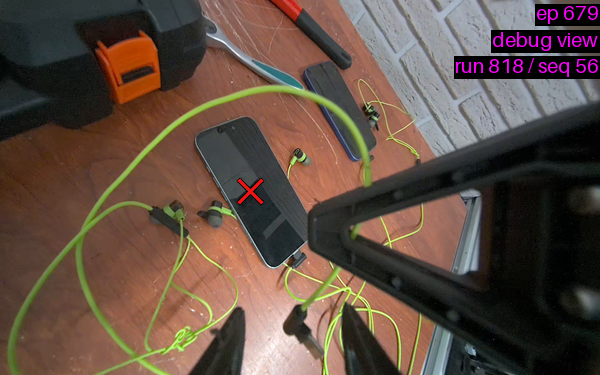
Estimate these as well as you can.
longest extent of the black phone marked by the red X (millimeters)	159
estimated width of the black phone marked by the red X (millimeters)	69
